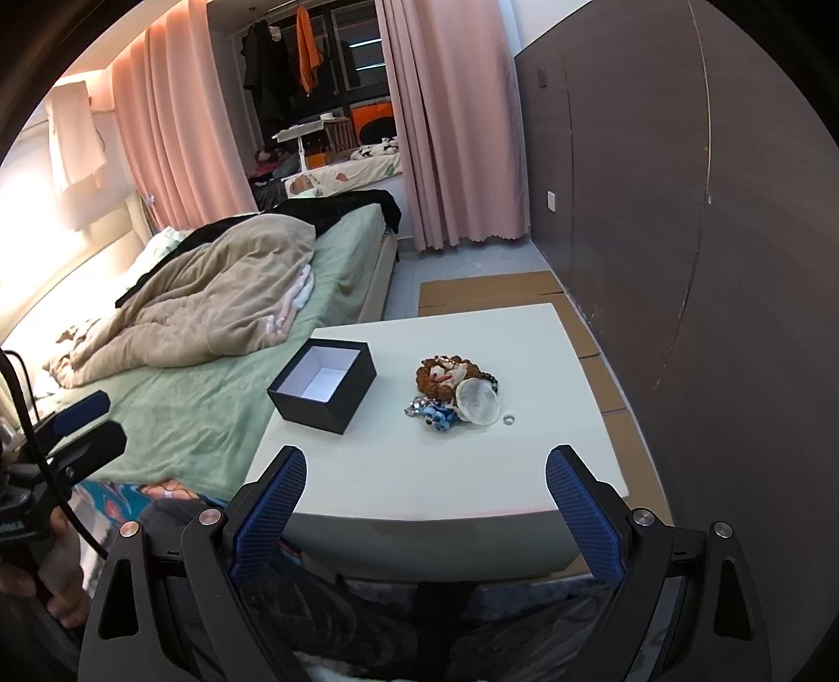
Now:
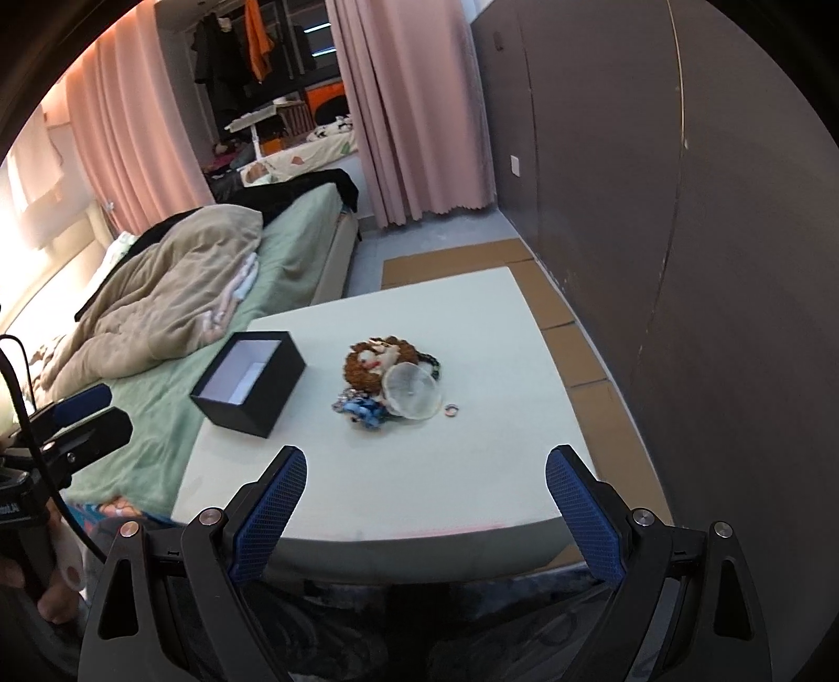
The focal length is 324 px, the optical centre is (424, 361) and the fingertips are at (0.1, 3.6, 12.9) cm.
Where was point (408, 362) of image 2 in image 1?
[475, 378]
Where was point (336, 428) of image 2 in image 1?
[408, 429]
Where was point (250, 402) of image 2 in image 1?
[334, 401]
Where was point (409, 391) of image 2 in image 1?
[475, 401]
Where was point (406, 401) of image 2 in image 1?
[473, 410]
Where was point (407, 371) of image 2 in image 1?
[475, 385]
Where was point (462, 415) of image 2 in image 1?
[517, 424]
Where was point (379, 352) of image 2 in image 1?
[449, 368]
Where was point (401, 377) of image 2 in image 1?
[470, 390]
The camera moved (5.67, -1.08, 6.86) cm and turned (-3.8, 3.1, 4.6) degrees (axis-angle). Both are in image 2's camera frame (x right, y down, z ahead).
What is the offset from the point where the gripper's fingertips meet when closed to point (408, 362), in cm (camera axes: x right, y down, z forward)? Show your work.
Match in image 1: (475, 378)
Lens distortion: small
With the camera's turn undone = (475, 378) rotated by (3.8, -3.1, -4.6) degrees = (457, 353)
Shift in x = 457 - 408 = 49 px
Pixels from centre = 457 - 424 = 33 px
Depth = (focal length · move right - pixels from centre · move ahead) / shift = (324 · 5.67 - 33 · 6.86) / 49 = (1837.08 - 226.38) / 49 = 1610.7 / 49 = 32.9 cm
Right of the camera = (x - centre x) · depth / focal length = (408 - 424) · 32.9 / 324 = -1.6 cm
Down from the camera = (y - centre y) · depth / focal length = (362 - 361) · 32.9 / 324 = 0.1 cm
Offset = (right, down, depth) - fingertips = (-1.6, 0.1, 32.9) - (0.1, 3.6, 12.9) = (-1.7, -3.5, 20.0) cm
Is that point where the fingertips would close? no
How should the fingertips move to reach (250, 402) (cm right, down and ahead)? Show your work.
Match in image 1: (334, 401)
Lens distortion: too large to triangulate
Estimated depth ≈ 29.9 cm
Right of the camera ≈ -18.0 cm
Down from the camera ≈ 4.2 cm
Offset = (right, down, depth) - fingertips = (-18.0, 4.2, 29.9) - (0.1, 3.6, 12.9) = (-18.1, 0.6, 17.0) cm
Is that point where the fingertips would close? no
